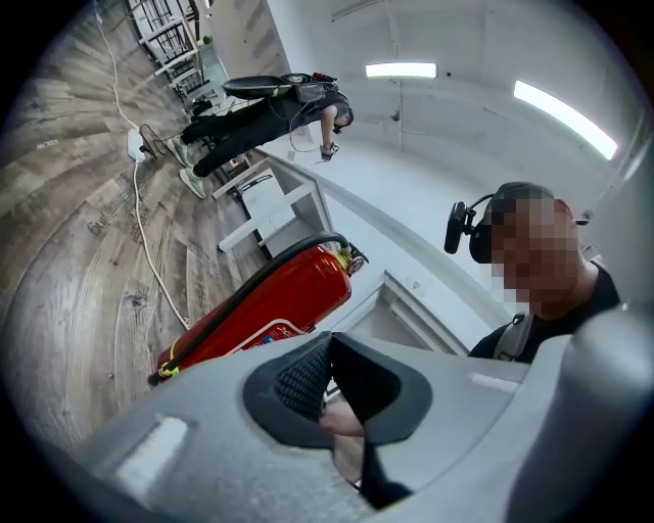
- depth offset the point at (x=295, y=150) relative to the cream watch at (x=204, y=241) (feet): Can't see any cream watch.
- closer one (the fire extinguisher at (x=262, y=312), the point at (x=391, y=127)): fire extinguisher at (x=262, y=312)
